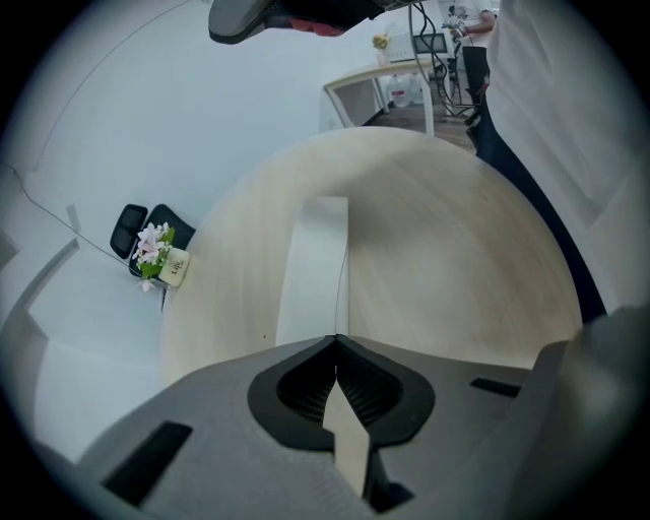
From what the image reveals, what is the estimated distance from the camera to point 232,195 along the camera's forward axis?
43.4 centimetres

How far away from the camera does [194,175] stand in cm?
77.6

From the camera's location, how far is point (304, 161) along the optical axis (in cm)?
28.7

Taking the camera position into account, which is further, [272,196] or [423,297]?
[272,196]

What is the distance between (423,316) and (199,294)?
400mm

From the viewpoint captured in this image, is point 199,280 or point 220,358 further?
point 199,280

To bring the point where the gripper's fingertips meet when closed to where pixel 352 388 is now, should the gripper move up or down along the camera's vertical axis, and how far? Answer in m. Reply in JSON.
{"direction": "down", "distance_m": 0.026}

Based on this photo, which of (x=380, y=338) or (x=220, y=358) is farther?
(x=220, y=358)

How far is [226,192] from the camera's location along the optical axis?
49.2cm

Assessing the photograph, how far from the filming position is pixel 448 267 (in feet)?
0.348

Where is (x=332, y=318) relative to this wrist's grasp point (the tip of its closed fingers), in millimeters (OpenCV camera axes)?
(-4, -3, 18)

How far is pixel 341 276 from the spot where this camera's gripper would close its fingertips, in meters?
0.048

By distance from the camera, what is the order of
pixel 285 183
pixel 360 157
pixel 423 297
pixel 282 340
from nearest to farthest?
pixel 423 297, pixel 282 340, pixel 360 157, pixel 285 183

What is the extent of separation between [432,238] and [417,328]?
3.08 inches

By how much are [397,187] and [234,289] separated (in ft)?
0.880

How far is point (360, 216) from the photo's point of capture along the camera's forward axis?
16.5 centimetres

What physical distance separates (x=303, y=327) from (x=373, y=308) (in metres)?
0.064

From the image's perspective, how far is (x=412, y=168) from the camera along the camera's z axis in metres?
0.160

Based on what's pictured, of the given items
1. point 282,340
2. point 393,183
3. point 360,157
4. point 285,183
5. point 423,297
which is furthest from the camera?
point 285,183

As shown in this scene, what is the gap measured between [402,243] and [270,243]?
0.175 m

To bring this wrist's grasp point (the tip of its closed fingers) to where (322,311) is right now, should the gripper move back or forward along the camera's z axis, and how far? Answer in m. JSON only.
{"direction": "forward", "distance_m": 0.021}

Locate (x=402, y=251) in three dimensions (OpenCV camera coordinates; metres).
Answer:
(0.066, -0.008, 0.129)

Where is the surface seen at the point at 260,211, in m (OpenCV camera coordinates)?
(-0.131, -0.094, 0.277)

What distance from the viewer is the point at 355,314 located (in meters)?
0.125

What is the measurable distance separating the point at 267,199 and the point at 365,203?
209 millimetres

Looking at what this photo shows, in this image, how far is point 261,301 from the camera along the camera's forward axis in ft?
0.588

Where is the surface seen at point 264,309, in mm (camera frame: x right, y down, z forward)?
(-76, 59, 172)
